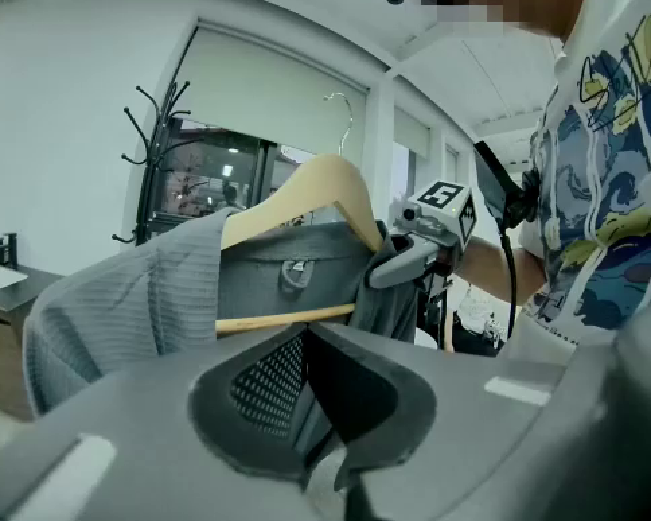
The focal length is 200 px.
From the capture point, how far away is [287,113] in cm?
111.1

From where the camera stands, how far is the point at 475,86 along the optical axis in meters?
1.25

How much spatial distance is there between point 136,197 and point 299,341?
1.31 metres

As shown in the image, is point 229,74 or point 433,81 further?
point 433,81

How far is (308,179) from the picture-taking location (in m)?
0.16

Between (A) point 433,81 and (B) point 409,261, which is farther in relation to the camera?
(A) point 433,81

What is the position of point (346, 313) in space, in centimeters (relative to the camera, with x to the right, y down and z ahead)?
(2.4, 6.0, 23.2)

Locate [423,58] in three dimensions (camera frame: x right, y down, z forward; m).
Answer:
(0.795, -1.480, 1.017)

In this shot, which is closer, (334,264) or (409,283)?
(334,264)

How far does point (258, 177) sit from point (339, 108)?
2.722 feet

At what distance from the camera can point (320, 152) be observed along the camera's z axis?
50.88 inches

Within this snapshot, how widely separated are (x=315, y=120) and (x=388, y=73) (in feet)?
2.56

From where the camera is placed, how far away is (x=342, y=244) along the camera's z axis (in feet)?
0.71

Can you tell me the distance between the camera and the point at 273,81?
100.6cm

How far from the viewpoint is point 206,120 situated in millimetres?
898

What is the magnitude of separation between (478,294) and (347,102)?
166.7 cm

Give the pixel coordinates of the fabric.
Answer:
(145, 290)

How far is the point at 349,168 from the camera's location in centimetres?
17.9
